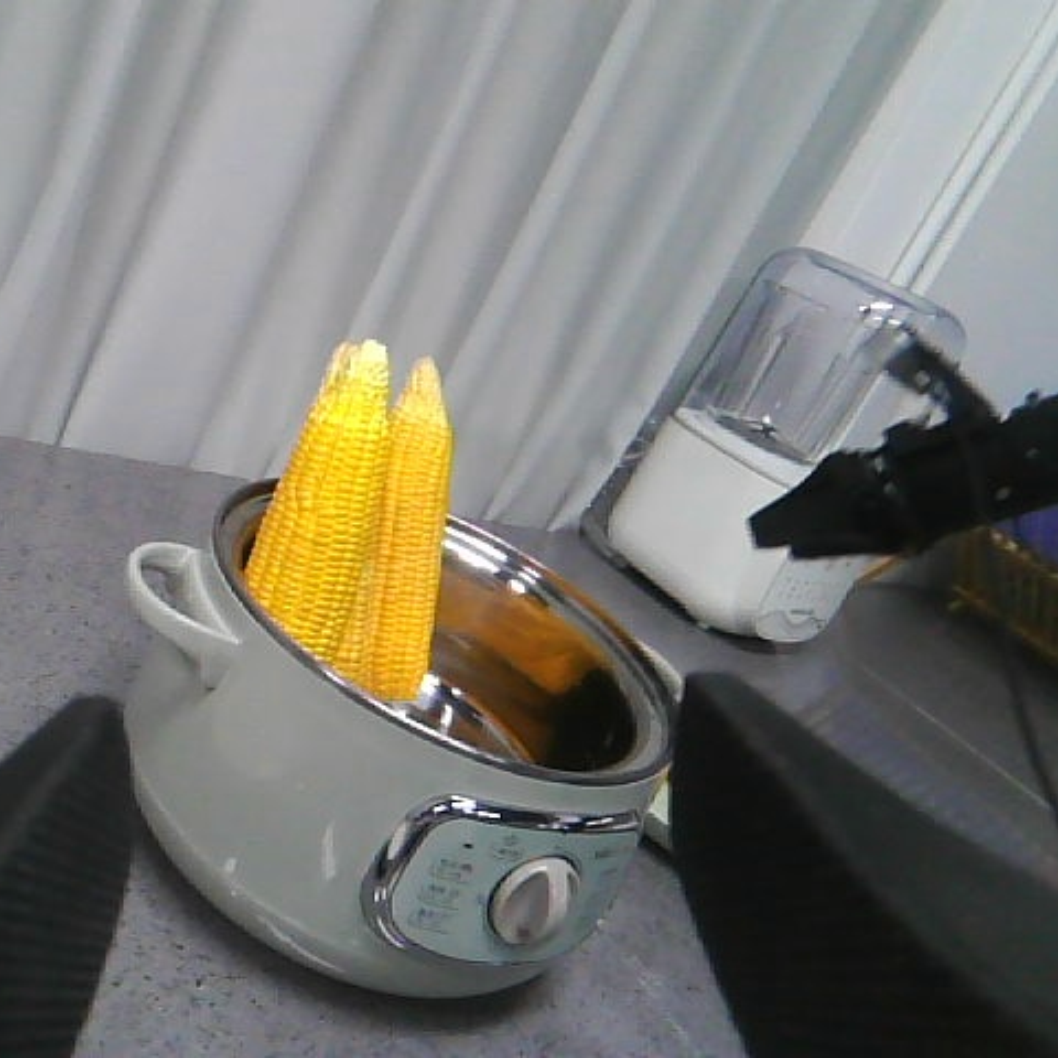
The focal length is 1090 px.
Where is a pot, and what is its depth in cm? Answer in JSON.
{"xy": [430, 847], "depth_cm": 41.0}
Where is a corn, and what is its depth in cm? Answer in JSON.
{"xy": [318, 527], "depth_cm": 46.5}
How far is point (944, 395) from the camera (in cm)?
61.5
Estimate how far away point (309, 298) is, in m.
0.879
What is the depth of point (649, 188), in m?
0.963
